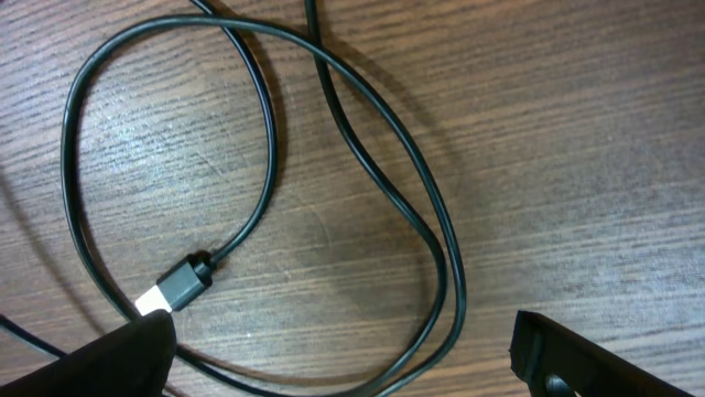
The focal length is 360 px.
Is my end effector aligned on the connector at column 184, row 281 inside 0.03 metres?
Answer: No
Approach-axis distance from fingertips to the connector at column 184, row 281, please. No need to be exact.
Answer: 4 centimetres
